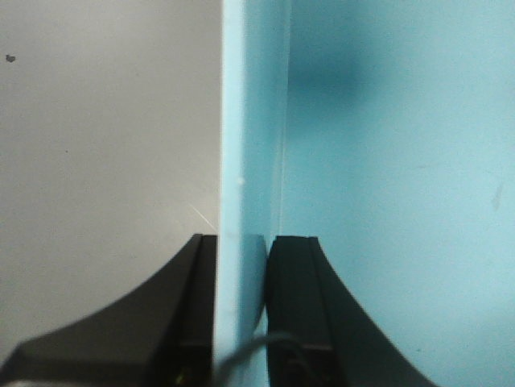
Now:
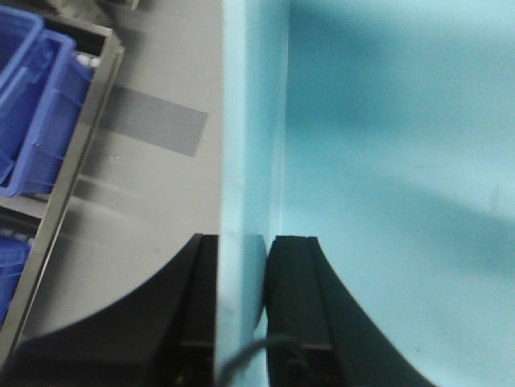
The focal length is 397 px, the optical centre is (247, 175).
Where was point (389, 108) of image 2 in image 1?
[391, 108]
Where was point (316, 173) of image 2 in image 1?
[319, 173]
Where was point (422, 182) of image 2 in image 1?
[425, 182]
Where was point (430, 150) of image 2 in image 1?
[432, 150]
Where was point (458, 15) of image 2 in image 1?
[460, 17]
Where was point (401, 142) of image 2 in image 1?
[403, 142]
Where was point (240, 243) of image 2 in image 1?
moved
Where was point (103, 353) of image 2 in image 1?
on the gripper
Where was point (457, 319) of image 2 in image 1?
[458, 318]
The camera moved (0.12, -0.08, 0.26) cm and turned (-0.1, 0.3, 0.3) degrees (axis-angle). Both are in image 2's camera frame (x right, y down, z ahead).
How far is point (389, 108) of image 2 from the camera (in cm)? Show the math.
Match in image 1: (391, 108)
Lens distortion: small
With the camera's turn undone = (391, 108) rotated by (0.1, -0.3, -0.3) degrees = (388, 107)
Parallax in x = 388 - 389 = -1 px, too small to triangulate
Estimated depth ≈ 19.7 cm
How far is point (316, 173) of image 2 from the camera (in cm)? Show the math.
Match in image 1: (319, 173)
Lens distortion: small
With the camera's turn undone = (319, 173) rotated by (0.1, -0.3, -0.3) degrees = (317, 172)
Parallax in x = 317 - 316 = 1 px, too small to triangulate
Estimated depth ≈ 20.9 cm
